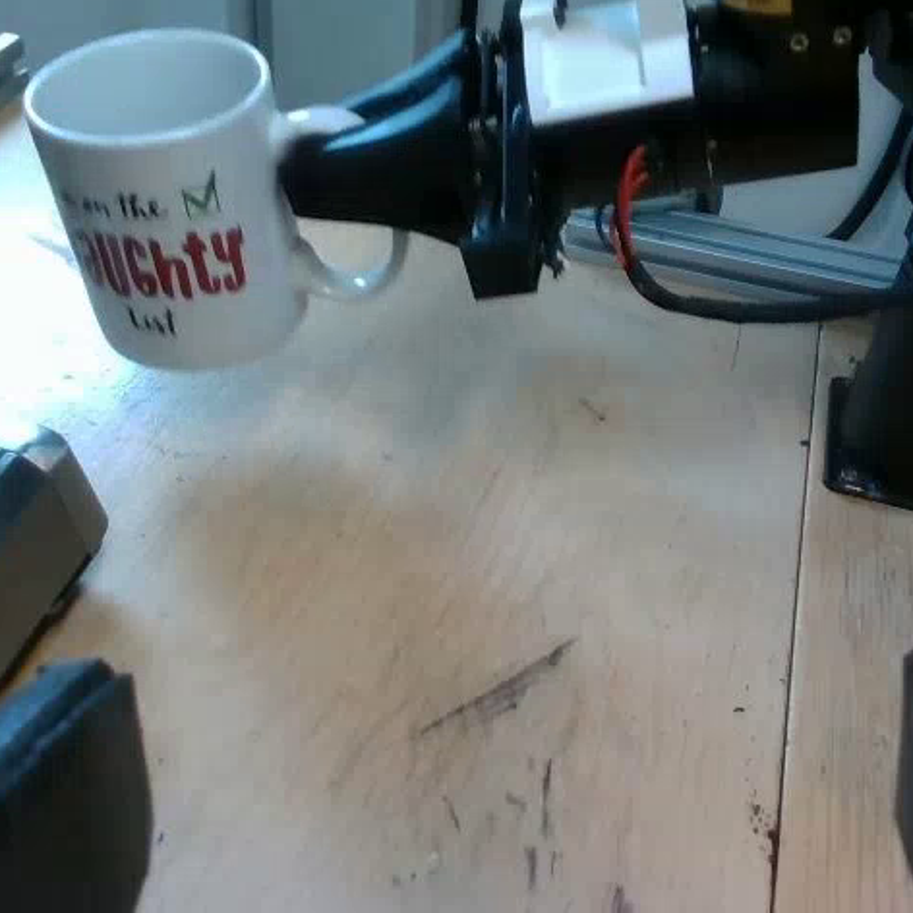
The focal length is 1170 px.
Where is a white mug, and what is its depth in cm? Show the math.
Position in the image: (221, 254)
Edges: (164, 32), (276, 347)
Size in pixels = sqrt((276 - 164)^2 + (347 - 32)^2) = 334 px
True size: about 11.4 cm
Distance from the camera = focal length * true size / size in pixels = 1170 * 11.4 / 334 = 39.9 cm
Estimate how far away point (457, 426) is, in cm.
49.3
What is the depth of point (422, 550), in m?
0.438
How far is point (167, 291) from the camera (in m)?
0.395
